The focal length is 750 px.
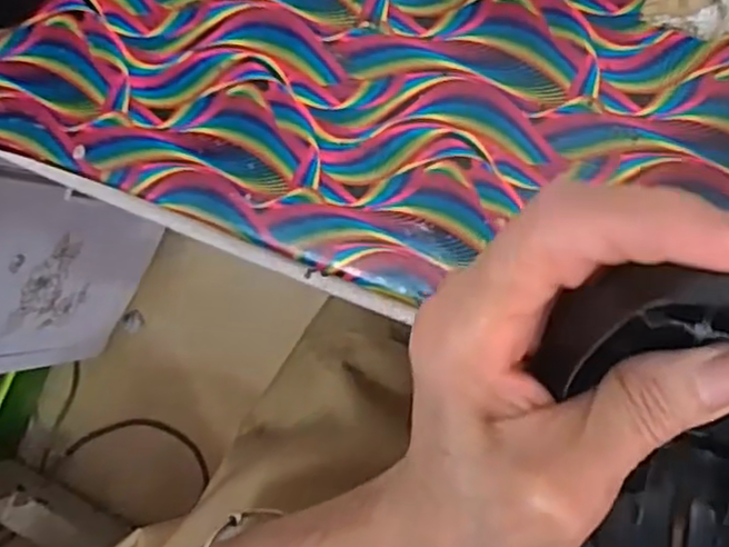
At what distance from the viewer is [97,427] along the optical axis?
47.32 inches

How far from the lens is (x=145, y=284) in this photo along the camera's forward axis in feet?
3.787

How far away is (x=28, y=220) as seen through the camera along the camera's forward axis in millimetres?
865

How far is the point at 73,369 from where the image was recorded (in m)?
1.198

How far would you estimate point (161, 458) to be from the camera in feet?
4.021

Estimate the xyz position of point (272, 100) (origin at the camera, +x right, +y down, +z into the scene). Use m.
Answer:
(-0.040, -0.080, 0.346)

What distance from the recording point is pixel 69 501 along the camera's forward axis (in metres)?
1.168

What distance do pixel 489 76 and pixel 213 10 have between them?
0.448ft

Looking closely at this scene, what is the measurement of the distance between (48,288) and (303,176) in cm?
69.6

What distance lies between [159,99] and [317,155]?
83mm

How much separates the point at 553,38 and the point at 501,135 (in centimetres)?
4.8

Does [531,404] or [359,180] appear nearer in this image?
[531,404]

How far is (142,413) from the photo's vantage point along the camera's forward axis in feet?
3.974

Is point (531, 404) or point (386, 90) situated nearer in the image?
point (531, 404)

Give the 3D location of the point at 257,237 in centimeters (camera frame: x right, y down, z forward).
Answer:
(-4.6, -1.8, 34.9)

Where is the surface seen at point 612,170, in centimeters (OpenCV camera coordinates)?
(10.5, -4.3, 29.9)

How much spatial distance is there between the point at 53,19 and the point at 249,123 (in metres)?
0.116

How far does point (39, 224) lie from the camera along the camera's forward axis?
881mm

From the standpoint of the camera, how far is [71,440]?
3.937ft

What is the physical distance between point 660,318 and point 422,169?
171 millimetres
